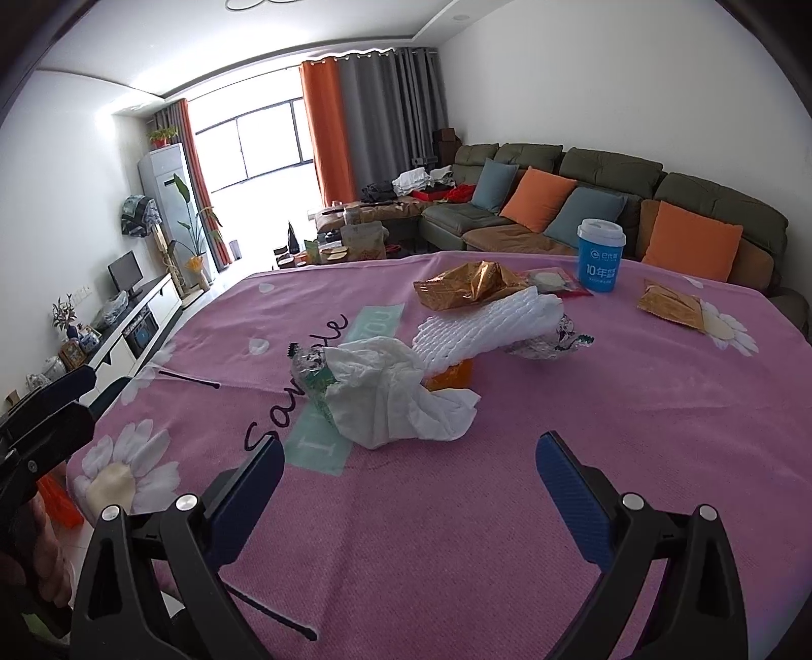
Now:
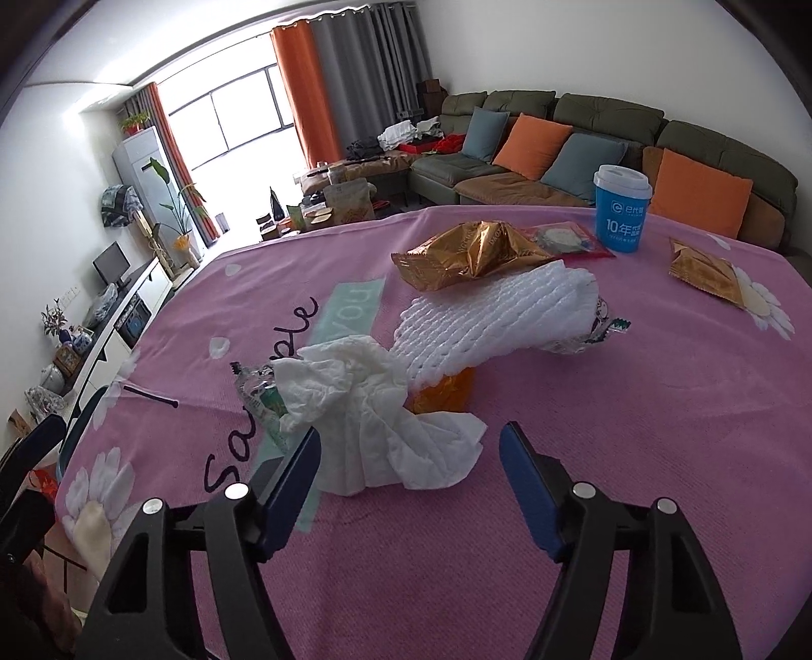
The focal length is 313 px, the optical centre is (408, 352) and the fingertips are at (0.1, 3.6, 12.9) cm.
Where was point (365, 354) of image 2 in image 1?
[393, 347]
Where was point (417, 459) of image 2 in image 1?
[429, 419]
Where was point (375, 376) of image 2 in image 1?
[400, 363]
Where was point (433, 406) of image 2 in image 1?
[441, 386]
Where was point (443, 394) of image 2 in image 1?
[448, 379]
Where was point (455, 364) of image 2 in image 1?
[458, 356]
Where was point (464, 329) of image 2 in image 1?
[465, 331]
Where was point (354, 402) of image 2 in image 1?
[385, 378]
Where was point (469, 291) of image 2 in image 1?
[470, 310]
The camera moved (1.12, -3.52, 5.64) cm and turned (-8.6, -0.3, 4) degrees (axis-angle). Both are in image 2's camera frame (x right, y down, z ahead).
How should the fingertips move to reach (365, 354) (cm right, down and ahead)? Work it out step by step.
In image 1: (393, 347)
Lens distortion: small
With the camera's turn undone = (393, 347) rotated by (8.6, 0.3, -4) degrees = (392, 301)
Parallax in y = 301 - 354 = -53 px
Pixels from centre = 301 - 352 = -51 px
Depth = (focal length * move down - pixels from centre * move ahead) / parallax = (313 * (-3.52) - (-51) * 5.64) / (-53) = (-1101.76 - (-287.64)) / (-53) = -814.12 / (-53) = 15.4 cm
Right of the camera = (x - centre x) * depth / focal length = (365 - 408) * 15.4 / 313 = -2.1 cm
Down from the camera = (y - centre y) * depth / focal length = (354 - 352) * 15.4 / 313 = 0.1 cm
From the fingertips = (right, down, depth) - fingertips = (-2.1, 0.1, 15.4) - (0.1, 3.6, 12.9) = (-2.2, -3.5, 2.5) cm
Between the fingers? no
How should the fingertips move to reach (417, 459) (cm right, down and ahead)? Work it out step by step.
In image 1: (429, 419)
Lens distortion: small
With the camera's turn undone = (429, 419) rotated by (8.6, 0.3, -4) degrees = (433, 369)
Parallax in y = 369 - 459 = -90 px
Pixels from centre = 369 - 352 = 17 px
Depth = (focal length * move down - pixels from centre * move ahead) / parallax = (313 * (-3.52) - 17 * 5.64) / (-90) = (-1101.76 - 95.88) / (-90) = -1197.64 / (-90) = 13.3 cm
Right of the camera: about 0.4 cm
Down from the camera: about 4.7 cm
From the fingertips = (right, down, depth) - fingertips = (0.4, 4.7, 13.3) - (0.1, 3.6, 12.9) = (0.3, 1.1, 0.4) cm
Between the fingers? maybe
